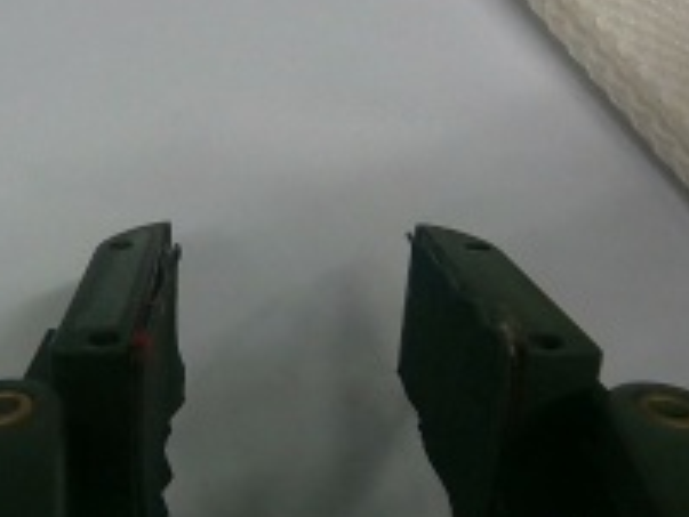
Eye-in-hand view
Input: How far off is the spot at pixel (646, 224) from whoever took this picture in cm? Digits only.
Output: 14.3
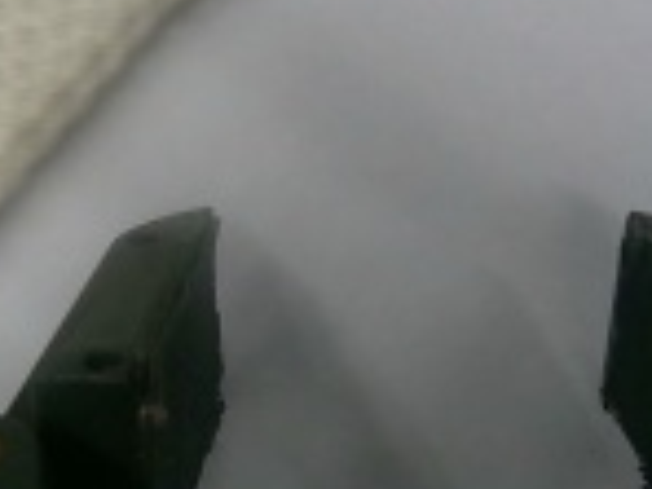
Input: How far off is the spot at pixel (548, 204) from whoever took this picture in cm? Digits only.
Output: 13.3
